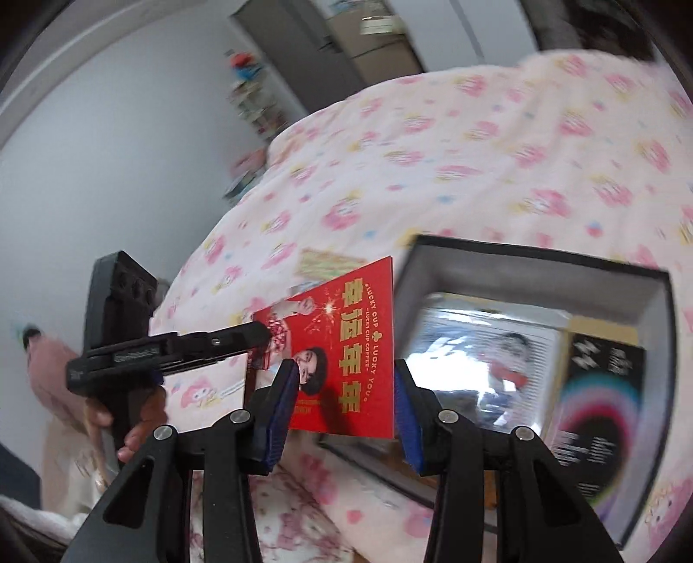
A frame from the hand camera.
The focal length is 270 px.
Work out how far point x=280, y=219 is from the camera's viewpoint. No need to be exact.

about 678 mm

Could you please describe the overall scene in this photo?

A red printed card with yellow Chinese characters is held up by a black gripper, with the gripper jaws of the camera's own device in the foreground. Behind it, an open box holding several packaged items rests on a surface covered in pale fabric with pink cartoon prints. A person's hand holds the other gripper at the left, and a pale wall and doors are visible in the background.

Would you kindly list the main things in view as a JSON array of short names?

["black grippers", "red printed card", "open box", "packaged items", "patterned fabric", "hand", "wall"]

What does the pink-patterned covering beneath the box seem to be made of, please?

Soft fabric, possibly cotton.

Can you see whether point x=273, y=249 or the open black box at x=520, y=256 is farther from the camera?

point x=273, y=249

